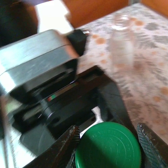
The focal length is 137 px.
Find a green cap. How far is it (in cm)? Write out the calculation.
Location: (107, 147)
Opposite edges: (78, 144), (139, 144)
Apparent size = 139 − 78 = 61 px
Real size ≈ 3.7 cm
Distance from the camera = focal length × real size / apparent size = 137 × 3.7 / 61 = 8.3 cm
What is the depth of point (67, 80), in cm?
10.8
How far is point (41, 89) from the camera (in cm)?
9.2
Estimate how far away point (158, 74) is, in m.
0.431
